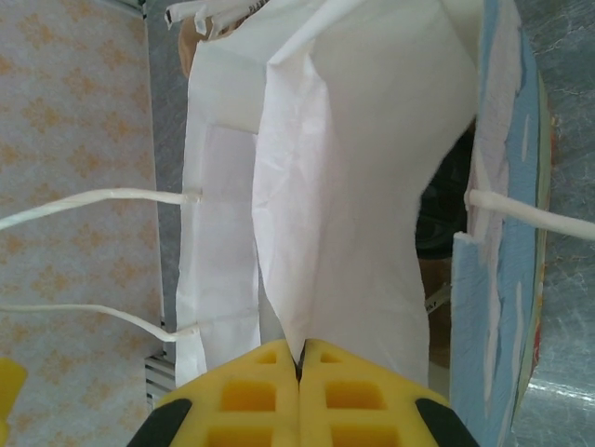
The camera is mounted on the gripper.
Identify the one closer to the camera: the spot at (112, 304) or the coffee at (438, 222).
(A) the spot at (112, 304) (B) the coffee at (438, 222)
B

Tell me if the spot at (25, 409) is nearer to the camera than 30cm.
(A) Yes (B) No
B

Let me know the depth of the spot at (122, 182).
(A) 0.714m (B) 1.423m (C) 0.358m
A

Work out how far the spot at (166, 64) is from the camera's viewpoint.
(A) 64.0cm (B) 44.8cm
A

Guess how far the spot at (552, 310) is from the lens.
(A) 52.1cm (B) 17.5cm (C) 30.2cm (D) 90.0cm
C

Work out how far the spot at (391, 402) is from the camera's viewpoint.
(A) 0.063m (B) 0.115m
A

